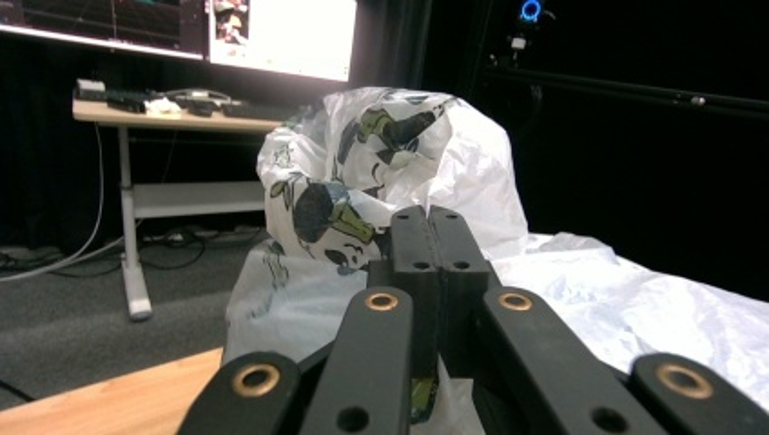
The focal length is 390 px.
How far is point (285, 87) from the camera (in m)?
1.828
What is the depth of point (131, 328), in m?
1.334
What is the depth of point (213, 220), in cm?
201.6
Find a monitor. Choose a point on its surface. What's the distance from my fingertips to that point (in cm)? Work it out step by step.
Where the fingertips would meet: at (421, 241), depth ≈ 11.2 cm
Monitor: at (287, 37), depth ≈ 159.4 cm
Ahead = object depth - fingertip depth = 159.4 - 11.2 = 148.2 cm
Right of the fingertips ≈ -40.5 cm
Down from the fingertips ≈ -74.5 cm
Straight-line distance = √(ahead² + right² + down²) = √(148.2² + (-40.5)² + (-74.5)²) = 170.7 cm
